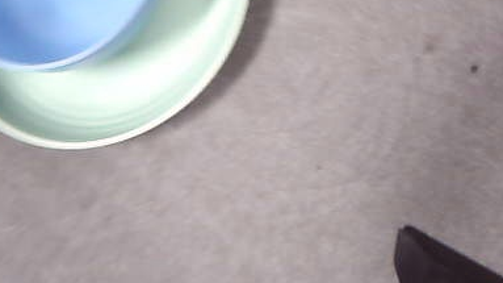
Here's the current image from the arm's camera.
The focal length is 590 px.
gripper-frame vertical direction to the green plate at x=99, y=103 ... down
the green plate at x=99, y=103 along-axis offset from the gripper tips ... 232 mm
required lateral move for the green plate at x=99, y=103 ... left
